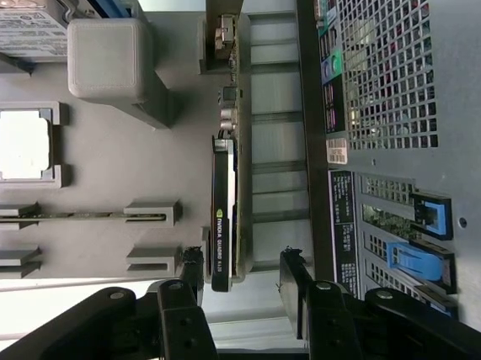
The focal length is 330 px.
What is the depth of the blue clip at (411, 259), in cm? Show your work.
True span ~ 2.3 cm
Opposite edges: (387, 251), (442, 271)
Apparent span = sqrt((442 - 387)**2 + (271 - 251)**2) = 59 px
Distance from the camera = focal length * true span / apparent span = 330 * 2.3 / 59 = 12.9 cm
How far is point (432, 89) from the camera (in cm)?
12.5
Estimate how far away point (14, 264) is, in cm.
23.5
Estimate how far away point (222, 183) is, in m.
0.188
